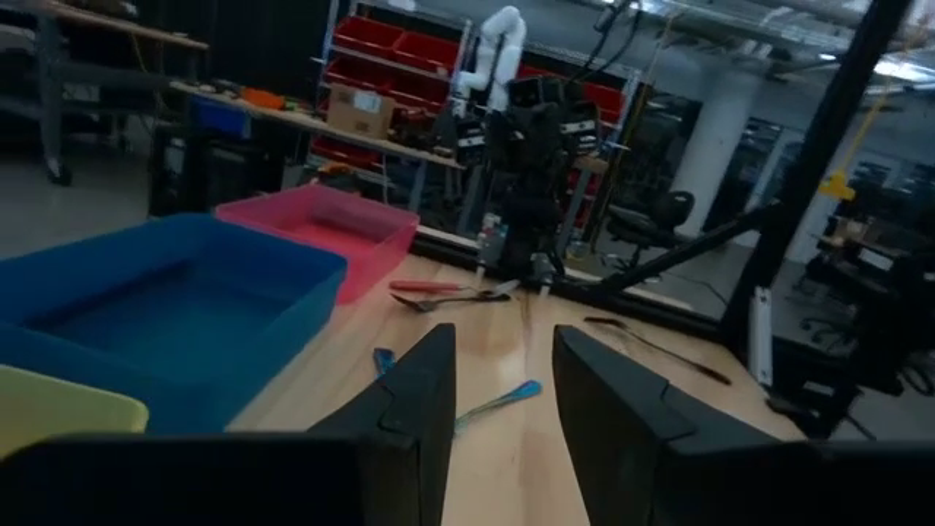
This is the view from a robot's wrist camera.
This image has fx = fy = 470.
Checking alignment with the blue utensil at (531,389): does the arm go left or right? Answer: right
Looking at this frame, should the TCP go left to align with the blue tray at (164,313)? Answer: Yes.
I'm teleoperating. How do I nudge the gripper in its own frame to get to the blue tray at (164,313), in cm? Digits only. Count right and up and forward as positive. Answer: [-28.6, -12.7, 28.4]
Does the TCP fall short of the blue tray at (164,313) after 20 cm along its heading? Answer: Yes.
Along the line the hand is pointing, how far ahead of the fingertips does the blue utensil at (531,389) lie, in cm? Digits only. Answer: 30.7
